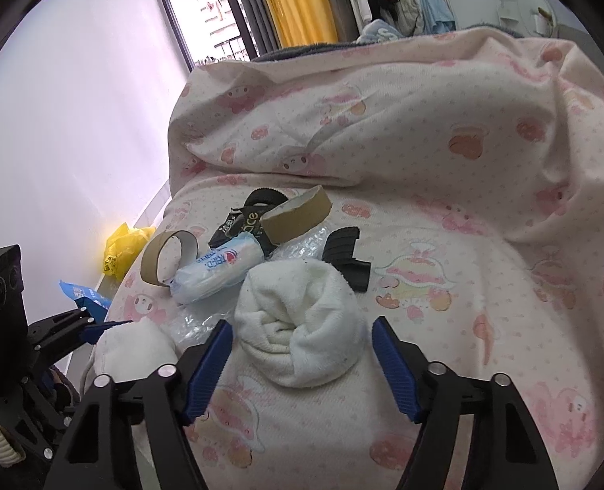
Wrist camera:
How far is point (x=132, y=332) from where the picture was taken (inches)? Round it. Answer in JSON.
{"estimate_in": 5}
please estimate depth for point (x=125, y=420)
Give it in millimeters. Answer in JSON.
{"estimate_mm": 50}
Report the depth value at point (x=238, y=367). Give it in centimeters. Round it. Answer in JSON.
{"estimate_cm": 13}
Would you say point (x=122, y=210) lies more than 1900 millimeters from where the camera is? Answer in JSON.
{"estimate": false}
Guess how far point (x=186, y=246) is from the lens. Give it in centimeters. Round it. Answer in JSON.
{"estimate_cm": 21}
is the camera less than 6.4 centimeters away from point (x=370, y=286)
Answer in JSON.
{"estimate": false}
